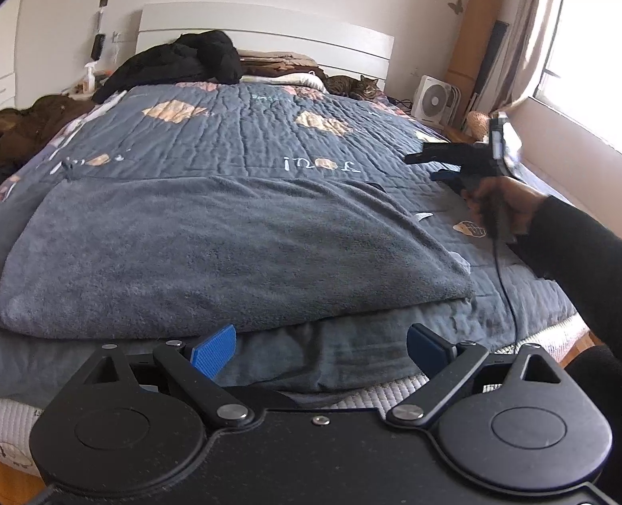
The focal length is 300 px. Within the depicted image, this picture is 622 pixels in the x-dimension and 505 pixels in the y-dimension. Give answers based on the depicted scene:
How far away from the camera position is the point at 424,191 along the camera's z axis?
0.710 metres

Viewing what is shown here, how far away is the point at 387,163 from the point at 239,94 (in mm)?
754

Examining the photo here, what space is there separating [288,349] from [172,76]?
4.781 ft

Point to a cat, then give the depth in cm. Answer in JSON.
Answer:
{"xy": [353, 85], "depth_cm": 161.2}

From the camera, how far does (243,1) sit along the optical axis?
133.2cm

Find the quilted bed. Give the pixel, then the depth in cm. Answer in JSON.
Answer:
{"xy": [249, 133], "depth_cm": 77.5}

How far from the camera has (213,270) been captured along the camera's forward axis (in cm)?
33.1

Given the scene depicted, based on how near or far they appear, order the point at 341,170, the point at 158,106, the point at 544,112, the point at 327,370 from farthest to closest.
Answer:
the point at 544,112 → the point at 158,106 → the point at 341,170 → the point at 327,370

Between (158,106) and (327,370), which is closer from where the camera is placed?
(327,370)

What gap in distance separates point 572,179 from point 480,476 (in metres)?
1.832

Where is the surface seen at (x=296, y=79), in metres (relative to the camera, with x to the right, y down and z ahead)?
(-0.089, -0.960, 1.469)

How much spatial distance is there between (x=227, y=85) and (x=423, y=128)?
990 millimetres

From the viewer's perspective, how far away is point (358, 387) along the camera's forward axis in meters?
0.300

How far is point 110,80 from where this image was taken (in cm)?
115.6

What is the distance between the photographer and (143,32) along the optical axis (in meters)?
1.235

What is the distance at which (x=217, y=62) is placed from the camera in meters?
1.221

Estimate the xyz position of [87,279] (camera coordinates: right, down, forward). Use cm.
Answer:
(-25.4, 3.0, 27.0)

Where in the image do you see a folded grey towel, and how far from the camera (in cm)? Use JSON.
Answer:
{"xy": [232, 246], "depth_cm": 36.6}

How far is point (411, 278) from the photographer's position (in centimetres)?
38.1

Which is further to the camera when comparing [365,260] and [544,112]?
[544,112]
